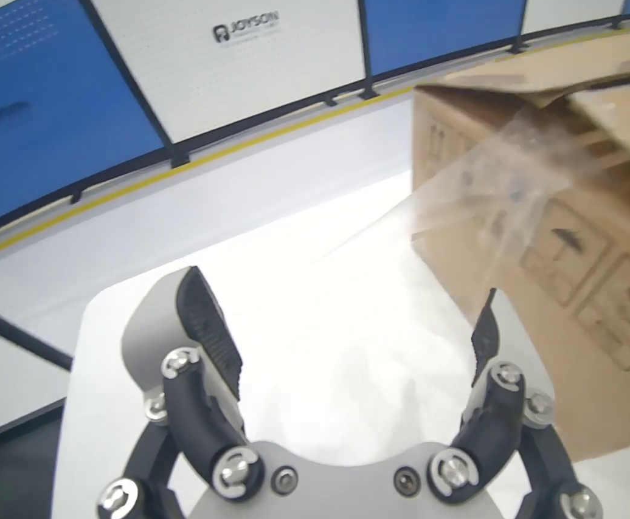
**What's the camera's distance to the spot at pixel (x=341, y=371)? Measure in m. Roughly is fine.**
about 0.25 metres

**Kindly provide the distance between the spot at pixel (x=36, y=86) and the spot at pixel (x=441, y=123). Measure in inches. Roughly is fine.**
about 89 inches

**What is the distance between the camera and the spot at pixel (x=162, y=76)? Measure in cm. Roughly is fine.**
about 178 centimetres

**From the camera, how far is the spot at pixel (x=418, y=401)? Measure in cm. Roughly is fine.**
about 21 centimetres

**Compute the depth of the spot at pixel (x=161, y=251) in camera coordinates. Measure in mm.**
about 1492 millimetres

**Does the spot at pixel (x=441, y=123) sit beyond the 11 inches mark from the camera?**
no

